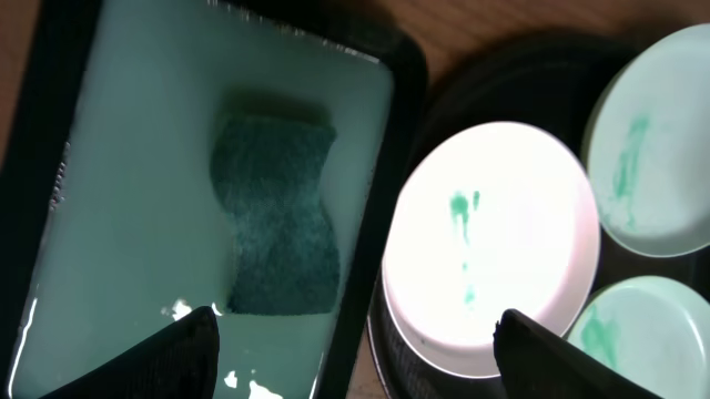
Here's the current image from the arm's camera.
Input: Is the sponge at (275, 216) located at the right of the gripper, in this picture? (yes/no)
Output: no
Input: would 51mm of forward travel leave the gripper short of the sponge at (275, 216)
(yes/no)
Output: yes
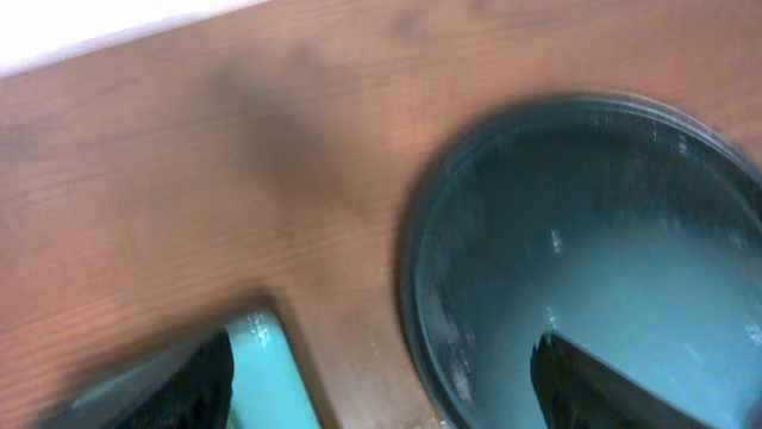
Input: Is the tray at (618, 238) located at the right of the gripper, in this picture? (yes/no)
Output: yes
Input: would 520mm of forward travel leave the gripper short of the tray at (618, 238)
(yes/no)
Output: no
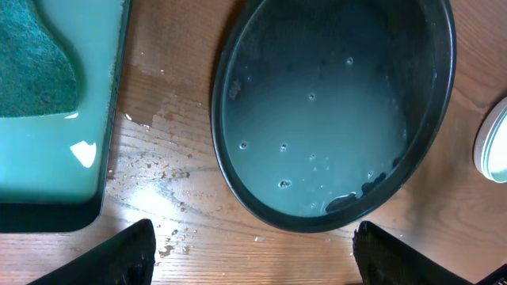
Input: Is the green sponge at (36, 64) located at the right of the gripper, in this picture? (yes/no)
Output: no
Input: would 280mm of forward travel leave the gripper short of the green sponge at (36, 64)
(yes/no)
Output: no
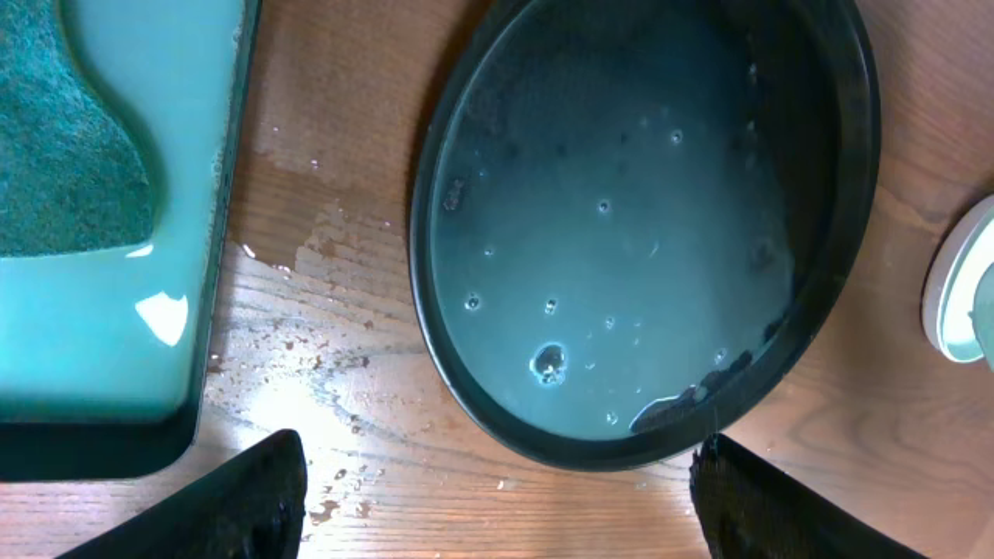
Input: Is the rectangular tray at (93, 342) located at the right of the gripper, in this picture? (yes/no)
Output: no
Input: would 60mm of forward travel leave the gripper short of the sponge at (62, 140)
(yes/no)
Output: yes
